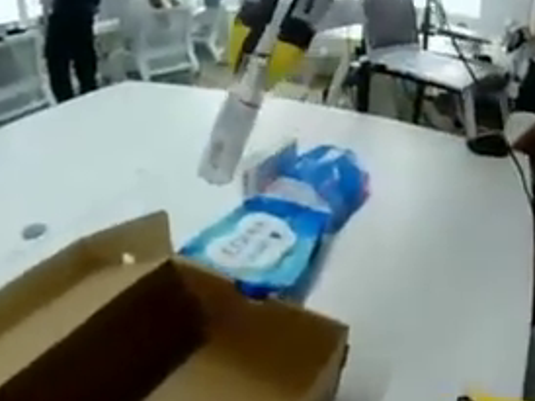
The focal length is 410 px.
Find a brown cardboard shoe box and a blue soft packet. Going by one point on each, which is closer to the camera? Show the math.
Brown cardboard shoe box: pixel (153, 396), depth ≈ 31.1 cm
Blue soft packet: pixel (264, 245), depth ≈ 42.4 cm
Comparison: 31.1 < 42.4
Answer: brown cardboard shoe box
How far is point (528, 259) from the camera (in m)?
0.425
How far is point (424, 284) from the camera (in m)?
0.408
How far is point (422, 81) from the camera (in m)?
0.803
